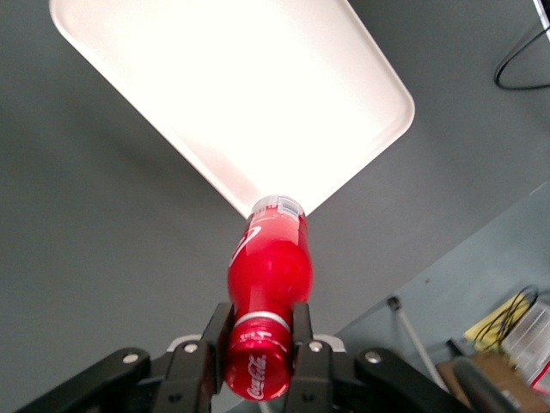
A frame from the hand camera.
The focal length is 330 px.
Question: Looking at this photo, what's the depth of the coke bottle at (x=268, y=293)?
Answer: Depth: 159 mm.

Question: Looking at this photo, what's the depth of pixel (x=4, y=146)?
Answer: Depth: 391 mm.

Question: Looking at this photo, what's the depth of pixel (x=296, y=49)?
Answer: Depth: 398 mm.

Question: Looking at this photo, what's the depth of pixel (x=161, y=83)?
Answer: Depth: 391 mm.

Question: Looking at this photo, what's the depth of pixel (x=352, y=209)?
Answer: Depth: 485 mm.

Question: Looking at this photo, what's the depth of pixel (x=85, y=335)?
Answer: Depth: 489 mm.

